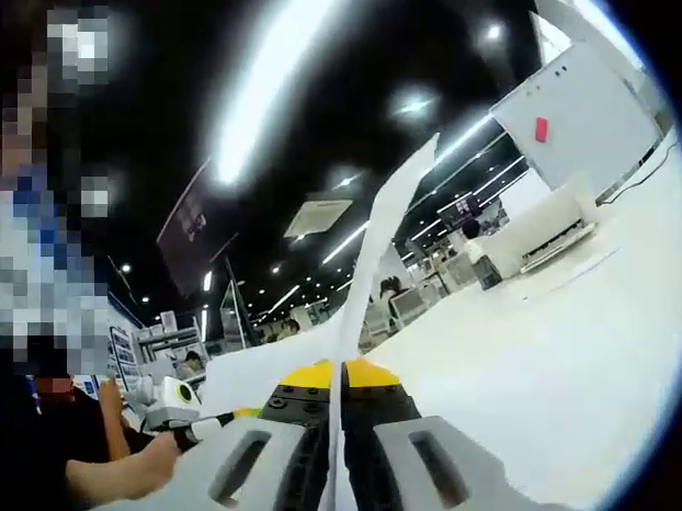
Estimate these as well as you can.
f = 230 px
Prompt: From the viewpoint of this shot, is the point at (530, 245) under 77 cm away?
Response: Yep.

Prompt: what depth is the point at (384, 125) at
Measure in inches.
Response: 106.6 in.

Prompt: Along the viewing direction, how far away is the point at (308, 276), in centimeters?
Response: 550.4 cm.

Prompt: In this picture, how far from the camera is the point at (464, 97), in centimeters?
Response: 257.5 cm.

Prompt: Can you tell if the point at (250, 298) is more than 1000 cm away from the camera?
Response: Nope.

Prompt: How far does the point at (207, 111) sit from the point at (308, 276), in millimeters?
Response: 4412 mm.

